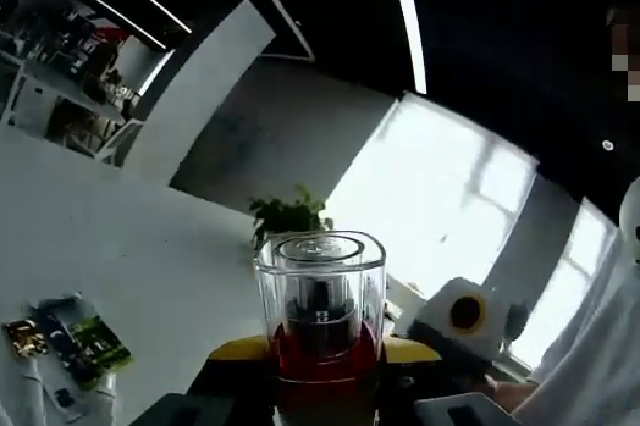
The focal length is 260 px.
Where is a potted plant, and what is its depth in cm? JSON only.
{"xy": [276, 215], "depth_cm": 108.1}
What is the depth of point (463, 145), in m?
2.354
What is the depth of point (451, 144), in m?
2.409
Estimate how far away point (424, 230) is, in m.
2.358
